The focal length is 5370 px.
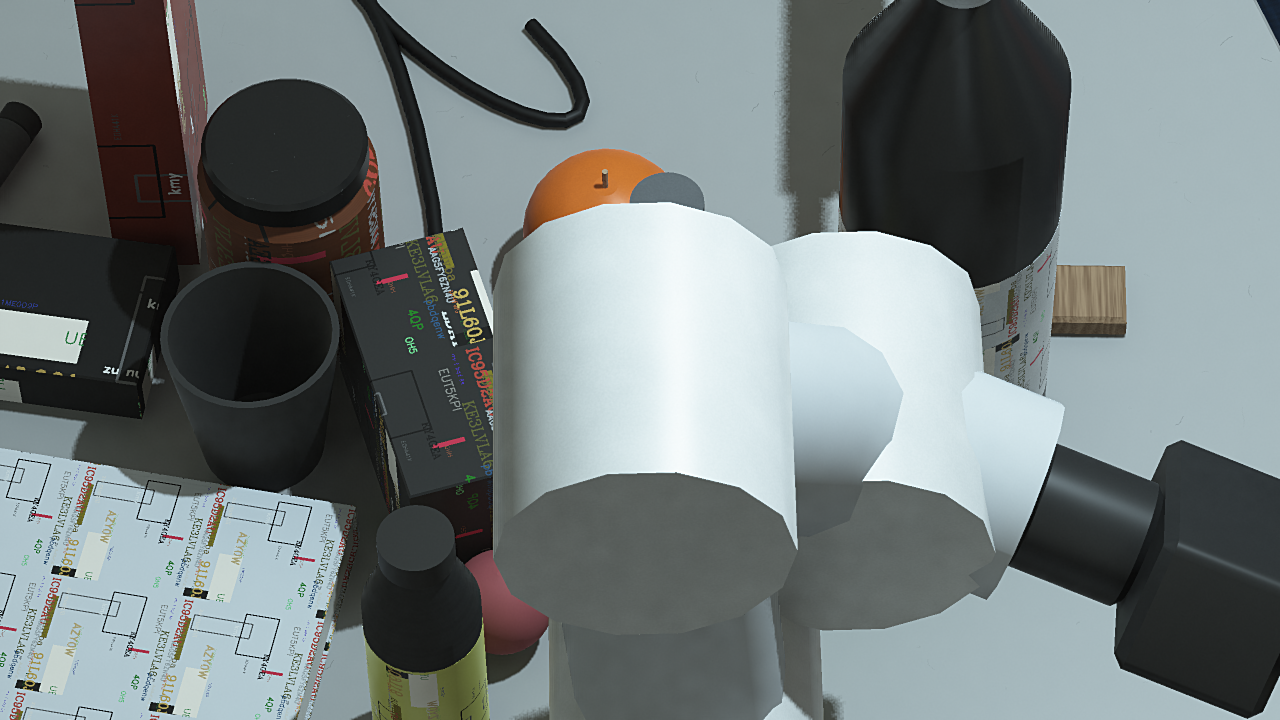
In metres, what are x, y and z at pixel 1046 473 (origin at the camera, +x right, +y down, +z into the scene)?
(0.148, 0.041, 1.956)

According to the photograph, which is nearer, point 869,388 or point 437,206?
point 869,388

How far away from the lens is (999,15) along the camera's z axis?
201.4cm

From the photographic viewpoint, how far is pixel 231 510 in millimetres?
2200

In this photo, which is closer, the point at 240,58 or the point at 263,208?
the point at 263,208

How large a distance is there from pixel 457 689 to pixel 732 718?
0.628 ft

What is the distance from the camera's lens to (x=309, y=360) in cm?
223.1

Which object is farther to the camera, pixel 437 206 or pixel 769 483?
pixel 437 206

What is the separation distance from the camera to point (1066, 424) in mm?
2250

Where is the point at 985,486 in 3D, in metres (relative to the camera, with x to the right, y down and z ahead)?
(0.126, 0.046, 1.953)

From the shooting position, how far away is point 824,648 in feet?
7.18

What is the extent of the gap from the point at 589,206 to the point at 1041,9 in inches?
10.19

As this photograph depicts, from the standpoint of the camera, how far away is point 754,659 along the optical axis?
192.1cm

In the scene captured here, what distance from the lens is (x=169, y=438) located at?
7.389 ft

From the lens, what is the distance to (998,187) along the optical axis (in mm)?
2049

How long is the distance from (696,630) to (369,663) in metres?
0.26

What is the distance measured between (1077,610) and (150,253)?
0.42 m
